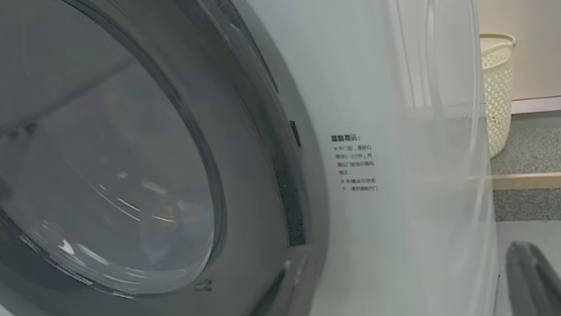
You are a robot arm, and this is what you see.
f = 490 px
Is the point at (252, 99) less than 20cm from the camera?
no
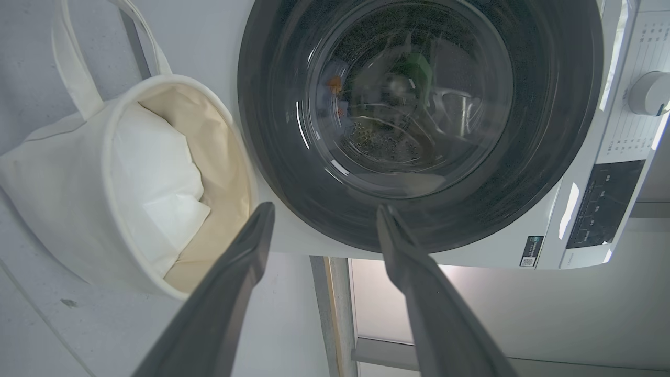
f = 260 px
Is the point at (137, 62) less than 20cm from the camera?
no
